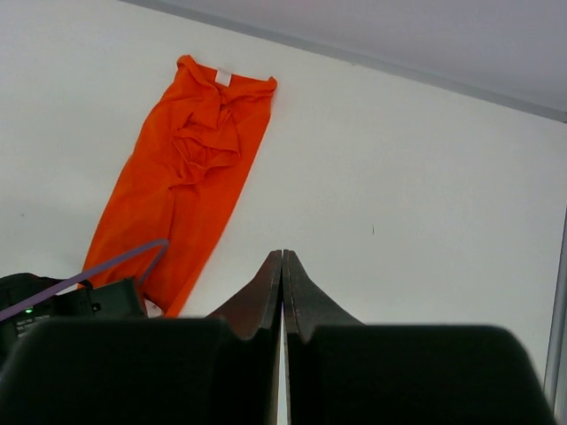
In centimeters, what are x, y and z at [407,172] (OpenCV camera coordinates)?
(23.0, -8.0, 63.1)

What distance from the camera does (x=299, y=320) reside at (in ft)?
0.249

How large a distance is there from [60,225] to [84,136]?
0.162 meters

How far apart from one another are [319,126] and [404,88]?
0.644 ft

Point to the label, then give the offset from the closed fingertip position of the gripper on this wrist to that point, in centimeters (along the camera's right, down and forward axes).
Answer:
(223, 79), offset (-11.0, -27.5, 49.8)

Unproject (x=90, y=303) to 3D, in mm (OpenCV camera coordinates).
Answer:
(-202, 93, 358)

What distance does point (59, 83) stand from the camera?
627mm

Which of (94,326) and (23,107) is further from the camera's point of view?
(23,107)

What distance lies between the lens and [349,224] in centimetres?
59.7

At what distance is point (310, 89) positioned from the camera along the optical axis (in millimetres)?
663

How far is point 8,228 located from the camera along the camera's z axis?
55.4cm

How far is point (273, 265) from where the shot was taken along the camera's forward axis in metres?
0.125

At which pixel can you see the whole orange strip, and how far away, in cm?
(190, 177), 57.8 cm

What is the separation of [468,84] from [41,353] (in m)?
0.761

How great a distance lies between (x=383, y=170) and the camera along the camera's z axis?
62.9 centimetres

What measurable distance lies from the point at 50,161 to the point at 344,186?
51.4 centimetres

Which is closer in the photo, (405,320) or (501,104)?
(405,320)

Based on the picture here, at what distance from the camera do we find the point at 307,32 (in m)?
0.635
